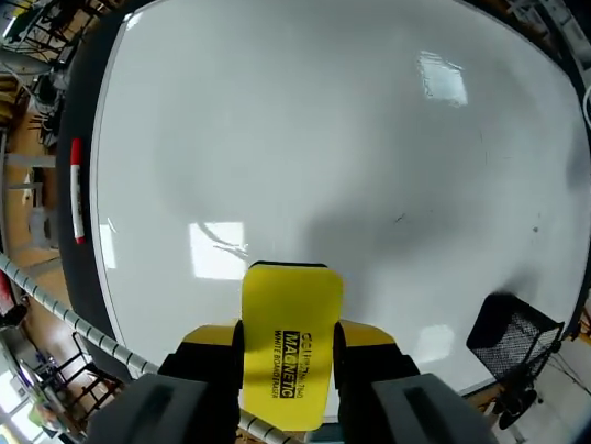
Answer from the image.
the eraser @ (290, 334) vs the whiteboard @ (316, 120) closest: The eraser.
range to the point at (170, 226): 19.8 cm.
depth at the point at (107, 206): 20.2 cm.
sensor-to-point at (465, 247) distance: 18.4 cm.
farther from lens, the point at (271, 395) or the point at (141, 119): The point at (141, 119).
farther of the point at (134, 351) and the point at (447, 224): The point at (134, 351).
